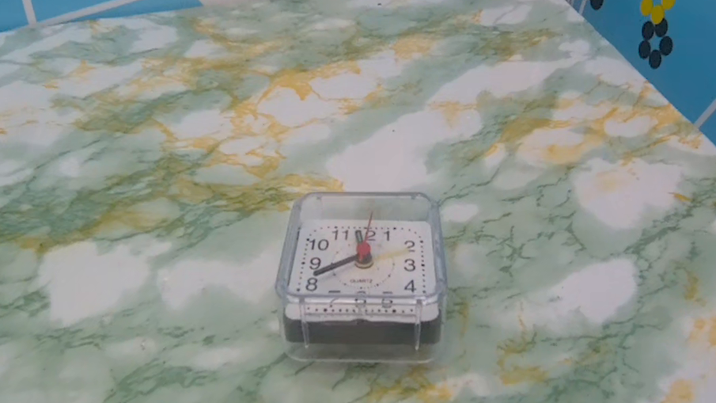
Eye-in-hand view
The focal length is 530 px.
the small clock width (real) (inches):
2
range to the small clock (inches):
8
